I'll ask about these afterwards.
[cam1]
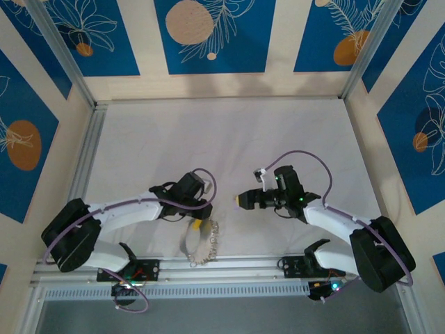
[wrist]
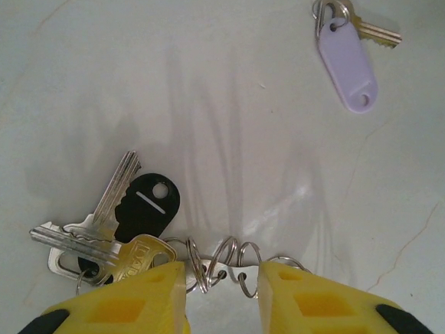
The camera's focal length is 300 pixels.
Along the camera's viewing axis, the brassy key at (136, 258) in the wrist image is 11.6 cm out.
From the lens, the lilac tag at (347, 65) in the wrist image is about 14.9 cm away.
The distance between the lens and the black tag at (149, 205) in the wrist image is 12.0 cm.
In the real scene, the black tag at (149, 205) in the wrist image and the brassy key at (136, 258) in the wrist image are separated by 2.1 cm, point to point.
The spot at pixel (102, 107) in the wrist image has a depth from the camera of 11.5 cm.
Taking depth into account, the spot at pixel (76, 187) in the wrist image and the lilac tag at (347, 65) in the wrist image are 13.6 cm apart.
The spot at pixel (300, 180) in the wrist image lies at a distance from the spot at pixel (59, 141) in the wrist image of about 10.5 cm.
